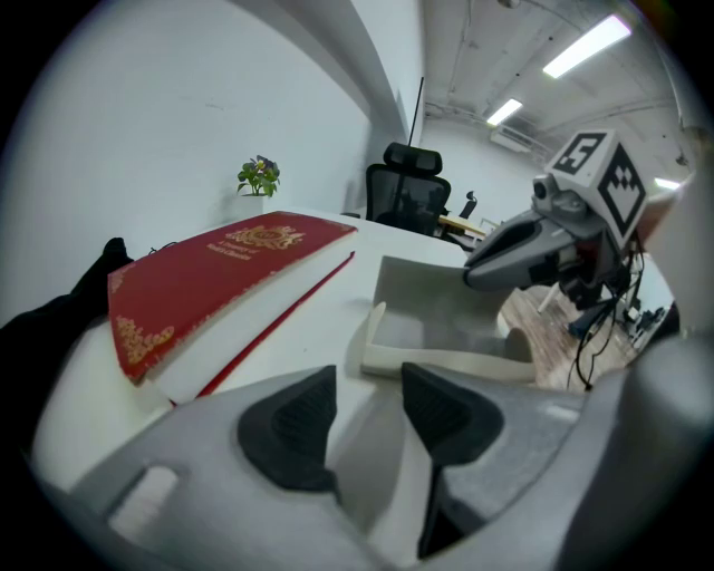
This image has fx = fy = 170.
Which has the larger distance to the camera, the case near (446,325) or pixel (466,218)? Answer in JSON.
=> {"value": "pixel (466,218)"}
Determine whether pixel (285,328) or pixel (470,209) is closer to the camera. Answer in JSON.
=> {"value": "pixel (285,328)"}
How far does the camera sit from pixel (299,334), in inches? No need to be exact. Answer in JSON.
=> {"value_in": 5}
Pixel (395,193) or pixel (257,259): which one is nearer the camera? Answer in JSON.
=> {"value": "pixel (257,259)"}
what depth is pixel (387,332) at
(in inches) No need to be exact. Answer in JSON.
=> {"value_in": 6}
